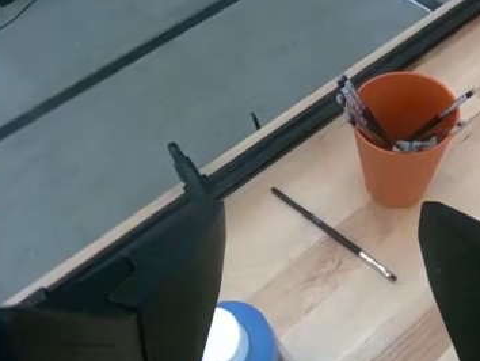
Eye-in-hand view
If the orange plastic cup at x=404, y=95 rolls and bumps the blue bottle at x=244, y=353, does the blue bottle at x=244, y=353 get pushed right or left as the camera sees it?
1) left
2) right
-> 1
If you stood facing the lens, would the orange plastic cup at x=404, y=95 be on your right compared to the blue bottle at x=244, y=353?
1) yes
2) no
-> 2
